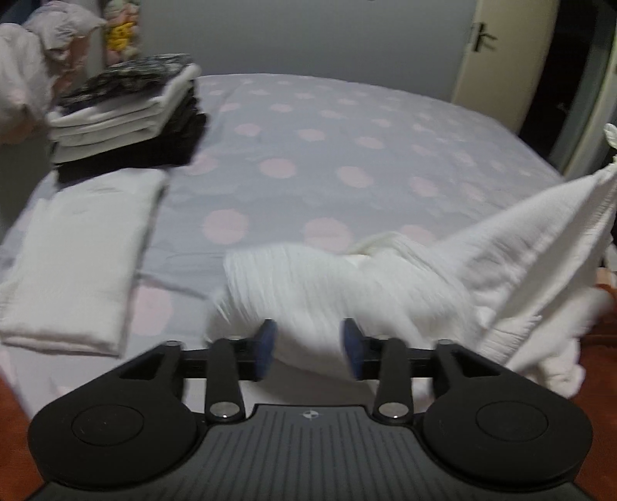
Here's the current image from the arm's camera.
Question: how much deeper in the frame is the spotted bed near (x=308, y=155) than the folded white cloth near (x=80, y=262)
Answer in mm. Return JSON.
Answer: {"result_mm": 282}

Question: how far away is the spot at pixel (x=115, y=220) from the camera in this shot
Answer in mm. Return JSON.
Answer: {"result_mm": 347}

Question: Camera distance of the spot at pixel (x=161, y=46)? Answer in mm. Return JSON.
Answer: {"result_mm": 1370}

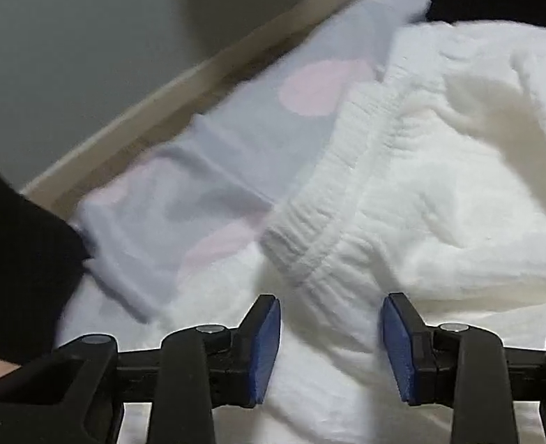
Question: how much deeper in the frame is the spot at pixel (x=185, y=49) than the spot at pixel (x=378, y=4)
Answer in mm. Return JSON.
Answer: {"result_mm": 780}

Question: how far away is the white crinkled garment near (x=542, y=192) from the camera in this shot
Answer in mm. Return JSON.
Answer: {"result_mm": 171}

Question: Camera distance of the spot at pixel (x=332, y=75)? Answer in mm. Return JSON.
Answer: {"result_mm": 369}

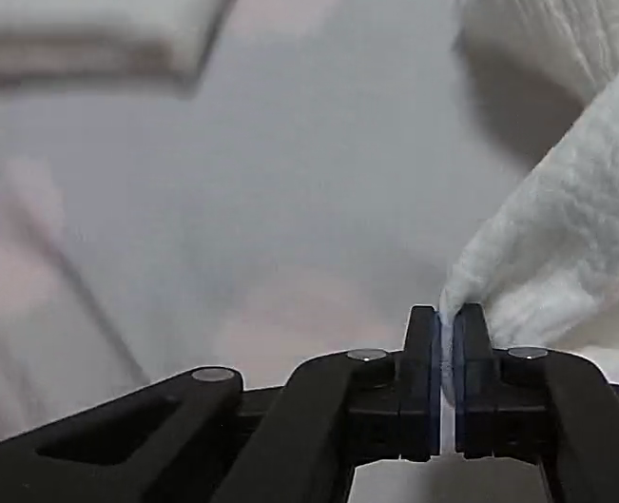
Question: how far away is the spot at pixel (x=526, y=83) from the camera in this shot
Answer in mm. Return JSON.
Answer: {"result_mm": 275}

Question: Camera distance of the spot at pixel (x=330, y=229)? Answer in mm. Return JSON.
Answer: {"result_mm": 272}

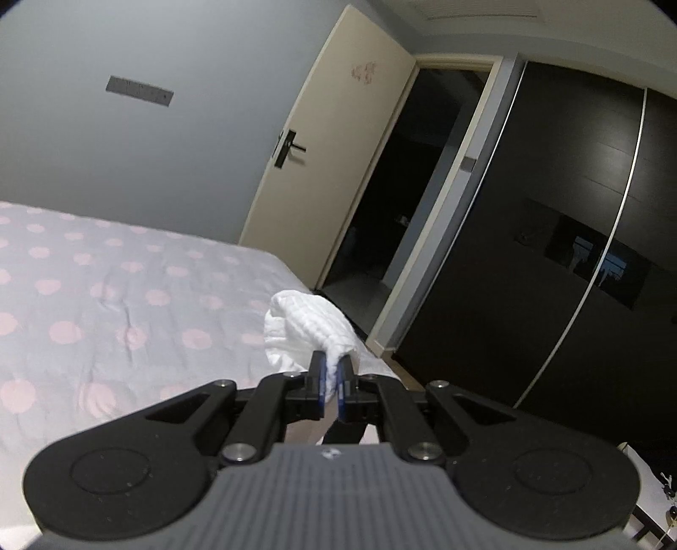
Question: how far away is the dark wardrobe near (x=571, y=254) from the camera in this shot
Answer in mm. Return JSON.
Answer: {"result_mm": 1181}

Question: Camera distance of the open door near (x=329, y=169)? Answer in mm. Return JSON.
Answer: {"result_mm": 2060}

